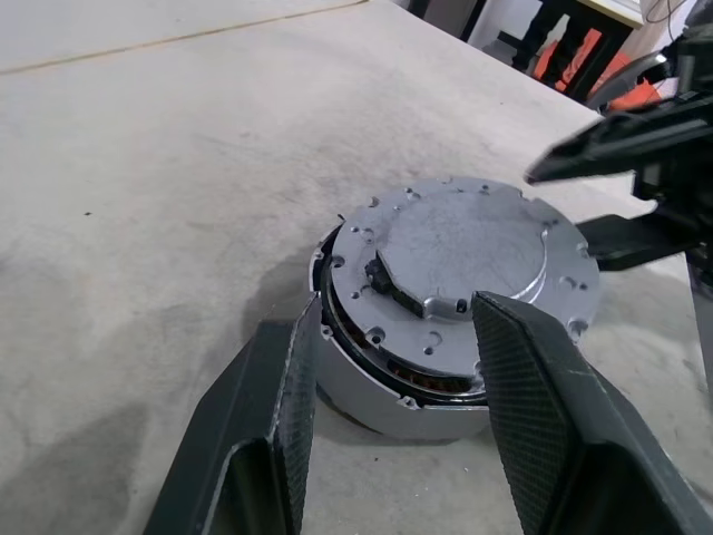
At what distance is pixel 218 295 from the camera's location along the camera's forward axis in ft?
0.523

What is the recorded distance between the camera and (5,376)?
119 millimetres

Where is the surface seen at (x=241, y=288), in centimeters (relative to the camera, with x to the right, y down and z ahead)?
(-4.4, 0.6, 16.6)

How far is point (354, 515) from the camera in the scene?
0.127 metres

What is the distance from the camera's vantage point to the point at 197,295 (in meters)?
0.156

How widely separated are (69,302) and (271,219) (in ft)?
0.282

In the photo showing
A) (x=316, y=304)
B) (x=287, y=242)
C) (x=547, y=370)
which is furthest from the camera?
(x=287, y=242)

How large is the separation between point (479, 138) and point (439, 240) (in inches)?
8.55

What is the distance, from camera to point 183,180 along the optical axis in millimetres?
196

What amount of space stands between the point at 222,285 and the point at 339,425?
0.067m

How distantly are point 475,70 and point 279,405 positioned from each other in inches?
17.93

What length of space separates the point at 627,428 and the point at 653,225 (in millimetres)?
157

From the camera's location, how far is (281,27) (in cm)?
36.1

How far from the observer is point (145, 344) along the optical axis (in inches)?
5.46

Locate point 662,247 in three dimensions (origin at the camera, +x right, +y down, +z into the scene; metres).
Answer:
(0.125, -0.010, 0.175)

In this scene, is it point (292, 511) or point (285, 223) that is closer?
point (292, 511)

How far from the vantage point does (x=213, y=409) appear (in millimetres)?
66

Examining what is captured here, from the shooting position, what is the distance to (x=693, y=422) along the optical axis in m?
0.194

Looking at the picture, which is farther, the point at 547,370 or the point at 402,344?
the point at 402,344

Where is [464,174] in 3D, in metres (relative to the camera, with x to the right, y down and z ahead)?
(0.072, -0.065, 0.292)

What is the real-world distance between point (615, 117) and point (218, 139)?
18.1cm

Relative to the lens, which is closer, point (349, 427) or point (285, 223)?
point (349, 427)

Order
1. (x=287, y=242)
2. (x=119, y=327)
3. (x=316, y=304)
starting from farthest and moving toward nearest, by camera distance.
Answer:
(x=287, y=242)
(x=119, y=327)
(x=316, y=304)
